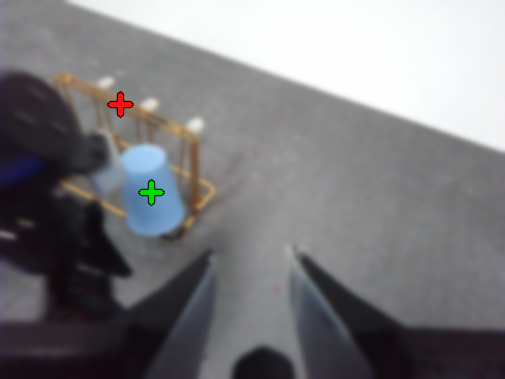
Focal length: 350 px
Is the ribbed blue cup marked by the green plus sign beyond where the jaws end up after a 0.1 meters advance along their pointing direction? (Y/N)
Y.
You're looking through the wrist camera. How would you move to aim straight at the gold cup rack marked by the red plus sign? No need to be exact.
0.18 meters to the left and 0.01 meters up.
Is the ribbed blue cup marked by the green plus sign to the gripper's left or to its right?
I'd say left.
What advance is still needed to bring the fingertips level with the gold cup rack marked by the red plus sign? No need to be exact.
About 0.36 meters.
